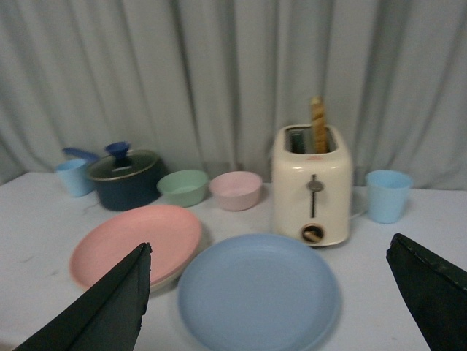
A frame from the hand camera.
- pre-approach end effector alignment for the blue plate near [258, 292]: Right by 1.1 inches, down by 11.5 inches.
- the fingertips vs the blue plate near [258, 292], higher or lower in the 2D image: Higher.
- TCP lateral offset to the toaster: Right by 4.3 inches.
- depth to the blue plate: 16.9 inches.
